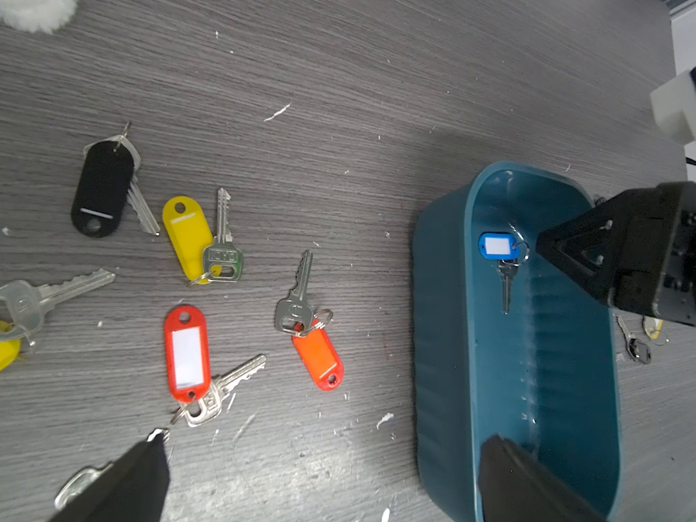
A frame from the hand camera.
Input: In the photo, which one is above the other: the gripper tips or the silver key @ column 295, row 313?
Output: the silver key @ column 295, row 313
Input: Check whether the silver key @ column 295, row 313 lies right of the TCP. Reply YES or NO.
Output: NO
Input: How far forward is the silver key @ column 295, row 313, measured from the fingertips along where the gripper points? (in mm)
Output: 128 millimetres
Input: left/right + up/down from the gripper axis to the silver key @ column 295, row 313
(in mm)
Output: left: 12 millimetres, then down: 41 millimetres
